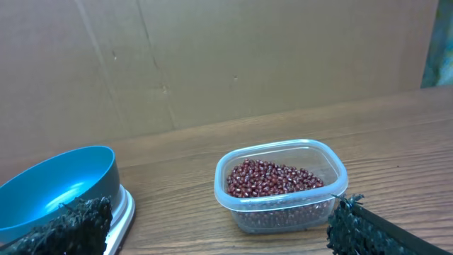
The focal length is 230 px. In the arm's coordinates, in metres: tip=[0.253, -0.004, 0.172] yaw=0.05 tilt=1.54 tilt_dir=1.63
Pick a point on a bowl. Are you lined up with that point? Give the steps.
Bowl: pixel (57, 188)
Going straight down, the gripper lands: below the picture
Error right in the picture: about -0.307 m
Error up in the picture: about 0.222 m
Picture right, in the arm's axes = (cos(yaw), sin(yaw)) = (cos(0.05), sin(0.05)) = (0.999, 0.050)
Picture up, in the arm's axes = (-sin(yaw), cos(yaw)) = (-0.050, 0.999)
Move = error right * picture right + error up * picture up = -0.307 * (0.999, 0.050) + 0.222 * (-0.050, 0.999) = (-0.318, 0.206) m
Target = tip + move = (0.253, -0.004) + (-0.318, 0.206) = (-0.065, 0.202) m
Distance to move = sqrt((-0.318)^2 + 0.206^2) = 0.379 m
Lined up (within 0.02 m)? 0.379 >= 0.02, so no
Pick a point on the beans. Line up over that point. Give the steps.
Beans: pixel (272, 176)
Going straight down, the gripper lands: below the picture
Error right in the picture: about 0.040 m
Error up in the picture: about 0.175 m
Picture right, in the arm's axes = (cos(yaw), sin(yaw)) = (cos(0.05), sin(0.05)) = (0.999, 0.050)
Picture up, in the arm's axes = (-sin(yaw), cos(yaw)) = (-0.050, 0.999)
Move = error right * picture right + error up * picture up = 0.040 * (0.999, 0.050) + 0.175 * (-0.050, 0.999) = (0.031, 0.177) m
Target = tip + move = (0.253, -0.004) + (0.031, 0.177) = (0.284, 0.173) m
Distance to move = sqrt(0.031^2 + 0.177^2) = 0.180 m
Lined up to begin with (within 0.02 m)? 0.180 >= 0.02, so no
